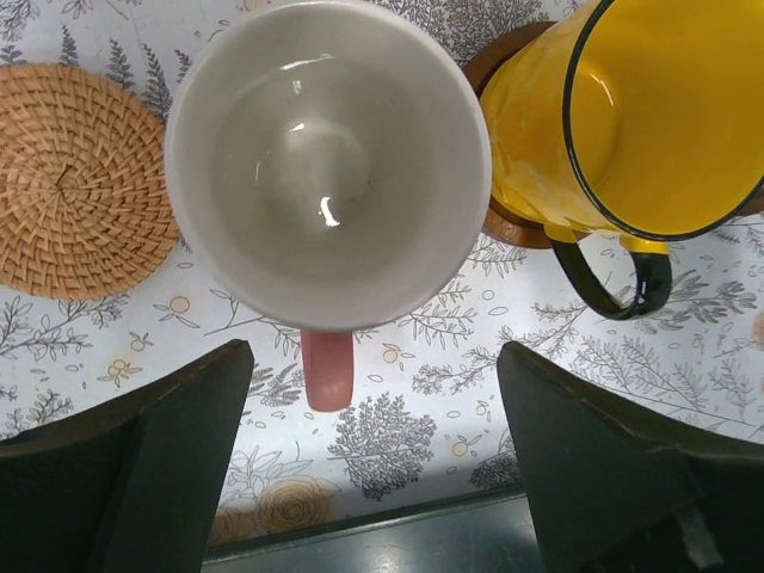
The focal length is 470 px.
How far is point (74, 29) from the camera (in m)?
0.188
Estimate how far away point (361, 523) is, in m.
0.243
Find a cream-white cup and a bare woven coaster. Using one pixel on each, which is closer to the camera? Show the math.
Cream-white cup: at (330, 78), depth ≈ 13.4 cm
Bare woven coaster: at (88, 227), depth ≈ 19.9 cm
Depths: 13.4 < 19.9
Closer: cream-white cup
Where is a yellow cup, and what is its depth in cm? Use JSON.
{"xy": [624, 118], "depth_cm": 22.2}
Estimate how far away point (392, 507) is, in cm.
26.4
